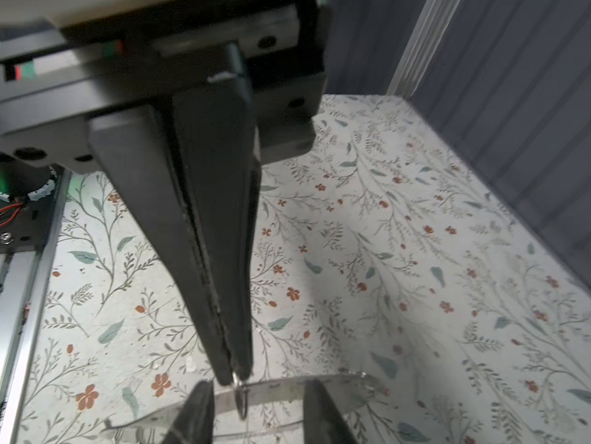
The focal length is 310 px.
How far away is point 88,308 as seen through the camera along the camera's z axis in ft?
1.014

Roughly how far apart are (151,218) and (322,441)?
0.068 meters

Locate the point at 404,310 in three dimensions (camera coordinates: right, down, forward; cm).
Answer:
(13.2, 10.2, 40.7)

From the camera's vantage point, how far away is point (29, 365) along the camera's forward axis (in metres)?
0.266

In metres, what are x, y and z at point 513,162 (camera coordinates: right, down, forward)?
(0.398, -0.103, 0.628)

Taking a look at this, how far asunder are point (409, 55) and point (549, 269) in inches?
20.56

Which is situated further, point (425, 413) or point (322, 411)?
point (425, 413)

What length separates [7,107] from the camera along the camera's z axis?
7.5 centimetres

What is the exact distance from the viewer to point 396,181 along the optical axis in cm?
57.9

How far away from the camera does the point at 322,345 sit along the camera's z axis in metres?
0.350

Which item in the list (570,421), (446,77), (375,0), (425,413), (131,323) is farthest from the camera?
(446,77)

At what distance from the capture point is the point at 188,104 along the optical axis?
0.258ft

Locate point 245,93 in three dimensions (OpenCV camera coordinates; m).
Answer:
(-0.014, -0.032, 0.081)

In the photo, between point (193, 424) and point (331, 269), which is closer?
point (193, 424)

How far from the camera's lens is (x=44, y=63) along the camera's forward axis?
78mm

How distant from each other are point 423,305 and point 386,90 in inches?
23.59

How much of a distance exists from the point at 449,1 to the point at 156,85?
823 mm

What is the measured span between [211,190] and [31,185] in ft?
1.350

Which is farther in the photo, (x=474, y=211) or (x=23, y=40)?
(x=474, y=211)

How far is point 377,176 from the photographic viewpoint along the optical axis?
57.5 cm

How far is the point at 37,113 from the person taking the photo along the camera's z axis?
2.96 inches

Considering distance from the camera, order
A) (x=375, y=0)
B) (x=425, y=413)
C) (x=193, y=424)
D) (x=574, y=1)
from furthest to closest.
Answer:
(x=375, y=0)
(x=574, y=1)
(x=425, y=413)
(x=193, y=424)

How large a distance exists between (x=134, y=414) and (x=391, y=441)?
0.238m
